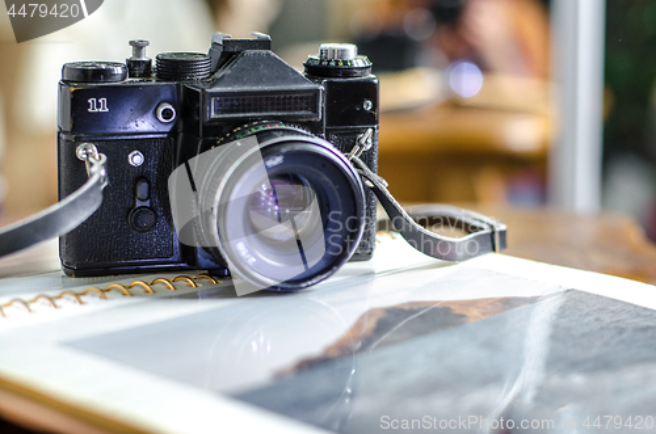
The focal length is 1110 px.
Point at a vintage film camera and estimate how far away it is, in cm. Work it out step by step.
Pixel: (234, 193)
Opposite edges: (61, 161), (375, 159)
Apparent span = √((375 - 61)² + (161 - 159)²) = 314 px
Actual span ≈ 13.2 cm
Distance from the camera = focal length × actual span / apparent span = 1110 × 13.2 / 314 = 46.7 cm
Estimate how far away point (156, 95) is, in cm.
46.2
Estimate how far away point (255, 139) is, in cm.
44.4
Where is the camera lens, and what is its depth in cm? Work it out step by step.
Pixel: (280, 207)
Opposite edges: (202, 169), (356, 245)
Apparent span = √((356 - 202)² + (245 - 169)²) = 172 px
Actual span ≈ 7.0 cm
Distance from the camera = focal length × actual span / apparent span = 1110 × 7.0 / 172 = 45.2 cm
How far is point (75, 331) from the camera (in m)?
0.412
